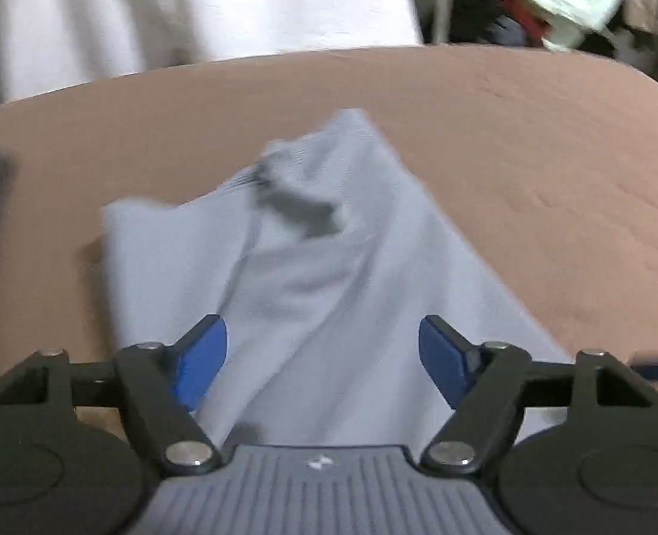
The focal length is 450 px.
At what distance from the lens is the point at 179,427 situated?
7.2cm

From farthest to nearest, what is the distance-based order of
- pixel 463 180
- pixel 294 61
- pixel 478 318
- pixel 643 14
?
pixel 643 14 > pixel 294 61 > pixel 463 180 > pixel 478 318

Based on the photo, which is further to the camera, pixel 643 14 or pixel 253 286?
pixel 643 14

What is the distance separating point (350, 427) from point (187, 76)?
55.0 cm

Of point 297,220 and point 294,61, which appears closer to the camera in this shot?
point 297,220

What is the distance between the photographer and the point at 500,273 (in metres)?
0.35

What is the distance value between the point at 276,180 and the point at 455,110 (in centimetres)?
30.8

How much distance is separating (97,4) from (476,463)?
35.21 inches

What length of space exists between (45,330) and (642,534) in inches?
14.15

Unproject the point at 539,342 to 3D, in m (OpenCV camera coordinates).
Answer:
(0.153, 0.056, 0.297)

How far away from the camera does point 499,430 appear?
0.237 ft

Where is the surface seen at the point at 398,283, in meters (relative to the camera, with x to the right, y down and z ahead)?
(0.052, 0.012, 0.334)

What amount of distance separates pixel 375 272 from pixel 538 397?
0.25 metres

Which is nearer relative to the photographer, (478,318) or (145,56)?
(478,318)

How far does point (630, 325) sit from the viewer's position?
312 millimetres

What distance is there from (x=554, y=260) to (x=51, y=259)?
444 mm

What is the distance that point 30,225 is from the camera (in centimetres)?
37.3

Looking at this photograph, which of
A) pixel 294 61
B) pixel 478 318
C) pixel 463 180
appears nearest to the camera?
pixel 478 318

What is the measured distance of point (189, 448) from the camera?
6.6cm

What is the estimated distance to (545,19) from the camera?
40.51 inches

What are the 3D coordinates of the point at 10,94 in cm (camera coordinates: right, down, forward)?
(-64.1, -34.0, 68.4)

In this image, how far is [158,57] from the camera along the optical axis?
75.1 centimetres

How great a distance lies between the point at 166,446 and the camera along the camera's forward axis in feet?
0.21
